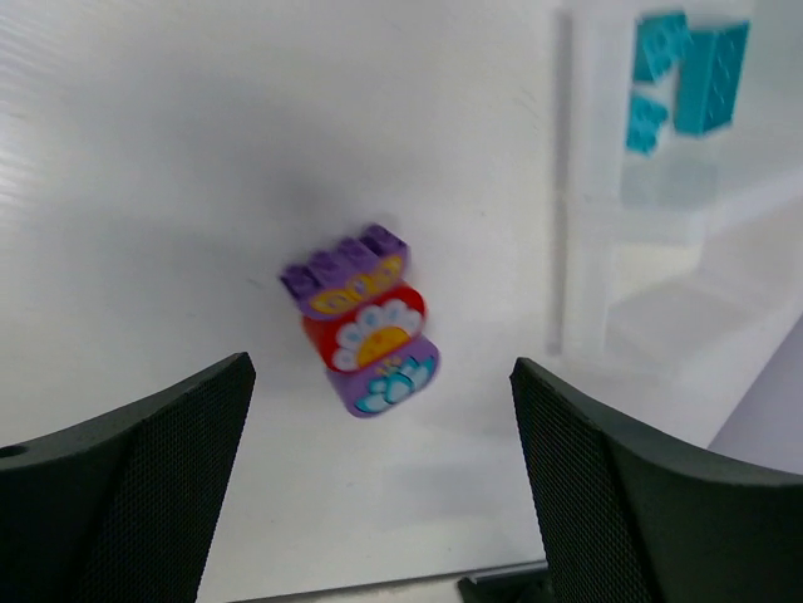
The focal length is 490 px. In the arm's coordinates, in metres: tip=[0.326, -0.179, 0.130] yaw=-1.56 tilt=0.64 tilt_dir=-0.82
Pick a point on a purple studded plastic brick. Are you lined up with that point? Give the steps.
Purple studded plastic brick: at (299, 282)
Where the gripper would land if lowered straight down: (271, 242)
Gap right in the picture: about 0.008 m
Gap up in the picture: about -0.017 m
Picture right, in the arm's axes = (cos(yaw), sin(yaw)) = (cos(-1.56), sin(-1.56)) = (0.011, -1.000)
Picture up, in the arm's axes = (-sin(yaw), cos(yaw)) = (1.000, 0.011)
Move = gap right * picture right + gap up * picture up = 0.008 * (0.011, -1.000) + (-0.017) * (1.000, 0.011) = (-0.017, -0.008) m
New position = tip + move = (0.326, -0.179) + (-0.017, -0.008) = (0.309, -0.187) m
Distance to move = sqrt((-0.017)^2 + (-0.008)^2) = 0.019 m
Lined up (within 0.02 m)? 0.019 < 0.02, so yes
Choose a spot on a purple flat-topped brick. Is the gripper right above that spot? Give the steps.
Purple flat-topped brick: at (369, 392)
Where the gripper would land if lowered straight down: (271, 242)
Gap right in the picture: about 0.039 m
Gap up in the picture: about -0.088 m
Picture right, in the arm's axes = (cos(yaw), sin(yaw)) = (cos(-1.56), sin(-1.56)) = (0.011, -1.000)
Picture up, in the arm's axes = (-sin(yaw), cos(yaw)) = (1.000, 0.011)
Move = gap right * picture right + gap up * picture up = 0.039 * (0.011, -1.000) + (-0.088) * (1.000, 0.011) = (-0.088, -0.040) m
New position = tip + move = (0.326, -0.179) + (-0.088, -0.040) = (0.238, -0.219) m
Distance to move = sqrt((-0.088)^2 + (-0.040)^2) = 0.097 m
Lined up (within 0.02 m)? 0.097 >= 0.02, so no
